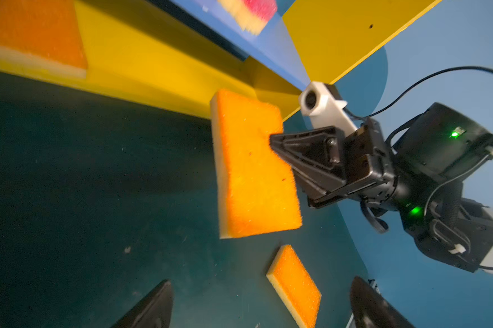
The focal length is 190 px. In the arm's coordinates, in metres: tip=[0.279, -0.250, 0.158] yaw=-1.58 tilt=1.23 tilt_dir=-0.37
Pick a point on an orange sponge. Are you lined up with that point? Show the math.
Orange sponge: pixel (258, 201)
Going straight down, the gripper lands at: (148, 301)
Offset right in the image: about 0.019 m
Offset up in the image: about 0.058 m
Image right, in the arm's axes = (cos(yaw), sin(yaw)) = (cos(-1.58), sin(-1.58)) = (-0.009, -1.000)
Image up, in the arm's axes = (-sin(yaw), cos(yaw)) = (1.000, -0.009)
Move = offset right * image right + offset up * image up = 0.019 * (-0.009, -1.000) + 0.058 * (1.000, -0.009) = (0.058, -0.020) m
Target = tip + move = (0.279, -0.250) + (0.058, -0.020) = (0.337, -0.270) m
Length of the move = sqrt(0.058^2 + (-0.020)^2) = 0.061 m
Lined up (within 0.02 m)? 0.061 >= 0.02, so no
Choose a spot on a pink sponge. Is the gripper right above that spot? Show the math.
Pink sponge: pixel (251, 7)
Going straight down, the gripper lands at: (148, 301)
Offset right in the image: about -0.032 m (as if seen from straight overhead; perspective puts the point's pixel right of the landing spot)
Offset up in the image: about 0.252 m
Image right, in the arm's axes = (cos(yaw), sin(yaw)) = (cos(-1.58), sin(-1.58)) = (-0.009, -1.000)
Image up, in the arm's axes = (-sin(yaw), cos(yaw)) = (1.000, -0.009)
Move = offset right * image right + offset up * image up = -0.032 * (-0.009, -1.000) + 0.252 * (1.000, -0.009) = (0.252, 0.030) m
Target = tip + move = (0.279, -0.250) + (0.252, 0.030) = (0.531, -0.220) m
Length of the move = sqrt(0.252^2 + 0.030^2) = 0.254 m
Lined up (within 0.02 m)? 0.254 >= 0.02, so no
